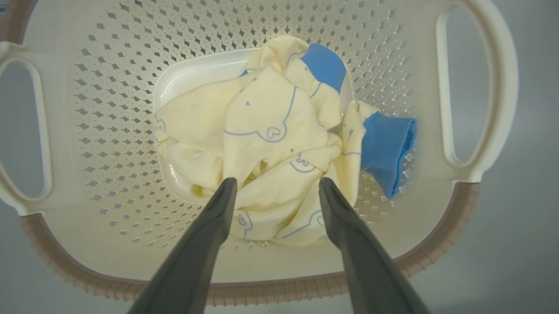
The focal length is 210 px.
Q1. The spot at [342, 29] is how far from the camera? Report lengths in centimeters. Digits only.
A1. 19.0

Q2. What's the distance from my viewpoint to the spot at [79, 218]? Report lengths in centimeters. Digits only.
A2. 15.1

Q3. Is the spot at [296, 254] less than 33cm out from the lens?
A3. Yep.

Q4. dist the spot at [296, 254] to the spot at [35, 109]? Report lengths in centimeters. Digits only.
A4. 20.3

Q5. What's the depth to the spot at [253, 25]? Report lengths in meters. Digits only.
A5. 0.209

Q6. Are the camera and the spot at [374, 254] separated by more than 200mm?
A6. Nope.

